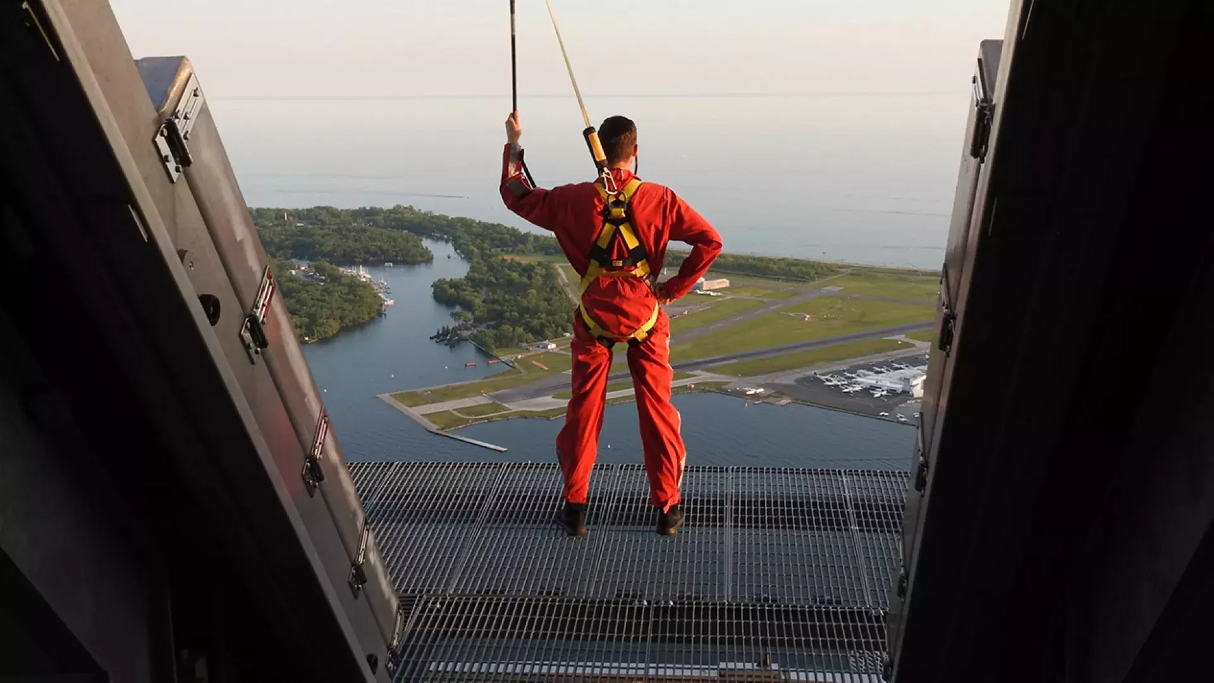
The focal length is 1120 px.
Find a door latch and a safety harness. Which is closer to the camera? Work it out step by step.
Door latch: at (179, 130), depth ≈ 303.2 cm
Safety harness: at (617, 266), depth ≈ 483.9 cm
Comparison: 303.2 < 483.9
Closer: door latch
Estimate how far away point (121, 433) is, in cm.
327.5
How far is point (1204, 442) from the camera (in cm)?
293.5
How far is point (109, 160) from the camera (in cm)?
282.8
